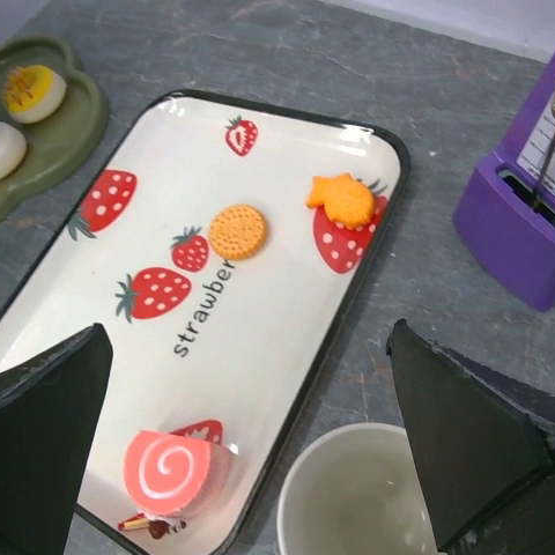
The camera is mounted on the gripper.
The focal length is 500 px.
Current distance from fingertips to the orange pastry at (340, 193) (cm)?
Approximately 25cm
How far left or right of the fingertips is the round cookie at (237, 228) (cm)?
Left: 1cm
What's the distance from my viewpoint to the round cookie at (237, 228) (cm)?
Approximately 40cm
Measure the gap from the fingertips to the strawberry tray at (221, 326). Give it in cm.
Approximately 23cm
